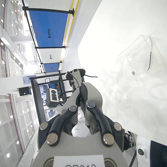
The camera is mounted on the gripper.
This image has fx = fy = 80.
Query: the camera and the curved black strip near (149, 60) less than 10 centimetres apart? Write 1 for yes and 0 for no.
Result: 0
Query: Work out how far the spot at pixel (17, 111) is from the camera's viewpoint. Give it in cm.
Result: 362.3 centimetres
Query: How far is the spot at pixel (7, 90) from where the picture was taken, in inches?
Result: 105.3 inches
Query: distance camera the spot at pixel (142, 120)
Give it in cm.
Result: 26.7 centimetres
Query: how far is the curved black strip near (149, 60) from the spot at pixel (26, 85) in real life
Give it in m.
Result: 3.888 metres
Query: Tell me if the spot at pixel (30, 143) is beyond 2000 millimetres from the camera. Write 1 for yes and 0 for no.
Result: 1
